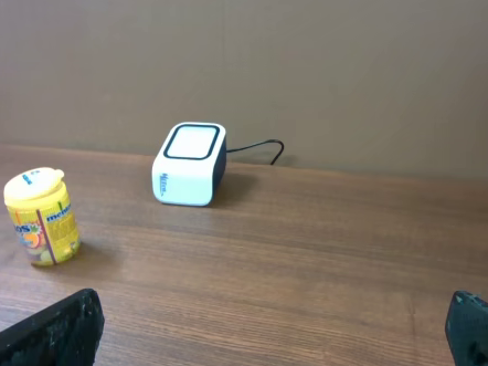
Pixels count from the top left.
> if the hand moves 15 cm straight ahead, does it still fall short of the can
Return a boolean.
true
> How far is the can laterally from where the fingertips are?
left 24.4 cm
